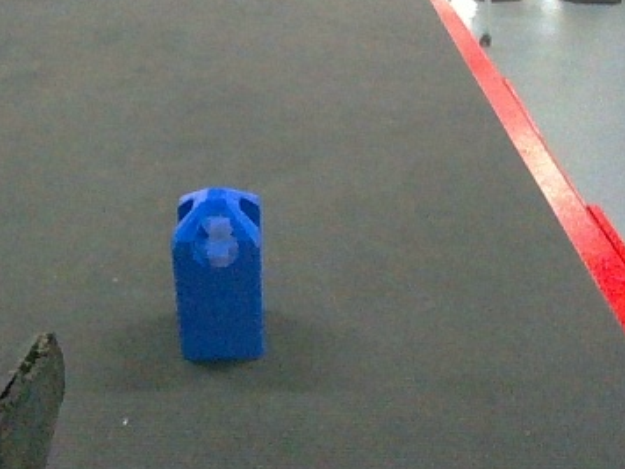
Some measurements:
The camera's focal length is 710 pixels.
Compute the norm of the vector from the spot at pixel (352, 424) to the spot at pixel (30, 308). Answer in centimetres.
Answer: 21.0 centimetres
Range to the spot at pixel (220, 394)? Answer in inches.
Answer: 14.8 inches
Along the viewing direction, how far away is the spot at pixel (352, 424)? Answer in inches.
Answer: 14.3 inches
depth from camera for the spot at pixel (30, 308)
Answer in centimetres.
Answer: 42.9 centimetres
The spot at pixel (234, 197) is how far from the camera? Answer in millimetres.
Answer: 367 millimetres
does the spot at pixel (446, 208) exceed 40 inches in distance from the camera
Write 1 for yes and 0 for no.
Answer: 0
